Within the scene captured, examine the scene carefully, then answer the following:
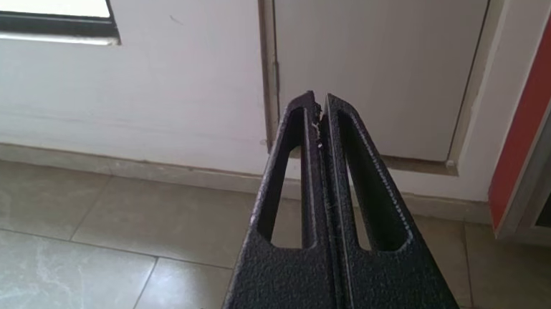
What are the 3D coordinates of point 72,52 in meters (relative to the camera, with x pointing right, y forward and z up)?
(-0.579, 1.321, 0.292)

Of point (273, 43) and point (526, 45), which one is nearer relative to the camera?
point (526, 45)

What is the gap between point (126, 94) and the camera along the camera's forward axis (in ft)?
4.554

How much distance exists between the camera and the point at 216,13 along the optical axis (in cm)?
115.1

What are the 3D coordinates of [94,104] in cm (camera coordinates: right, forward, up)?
(-55.7, 144.3, 15.6)

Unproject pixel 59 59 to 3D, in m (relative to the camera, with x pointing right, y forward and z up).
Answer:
(-0.625, 1.347, 0.277)

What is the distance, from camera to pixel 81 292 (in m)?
1.331

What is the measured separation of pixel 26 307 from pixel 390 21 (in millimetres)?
1226

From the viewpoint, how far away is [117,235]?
1457 millimetres

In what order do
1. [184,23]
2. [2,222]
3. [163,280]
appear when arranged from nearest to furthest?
[184,23] < [163,280] < [2,222]

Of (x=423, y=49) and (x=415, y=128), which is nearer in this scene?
(x=423, y=49)

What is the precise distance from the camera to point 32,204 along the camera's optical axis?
156.2 centimetres

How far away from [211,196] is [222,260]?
24.5 centimetres

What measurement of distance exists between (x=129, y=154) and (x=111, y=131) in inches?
4.13

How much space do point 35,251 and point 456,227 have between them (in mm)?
1272

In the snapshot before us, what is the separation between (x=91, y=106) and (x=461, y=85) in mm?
1078

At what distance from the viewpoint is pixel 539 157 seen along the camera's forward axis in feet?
3.348

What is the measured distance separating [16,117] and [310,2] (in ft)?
3.518

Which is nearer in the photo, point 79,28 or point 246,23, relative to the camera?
point 246,23

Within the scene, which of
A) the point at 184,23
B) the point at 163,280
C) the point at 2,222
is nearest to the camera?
the point at 184,23

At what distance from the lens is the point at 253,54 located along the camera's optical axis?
1210 millimetres

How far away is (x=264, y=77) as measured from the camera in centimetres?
125.6

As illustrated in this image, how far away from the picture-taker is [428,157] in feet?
4.494
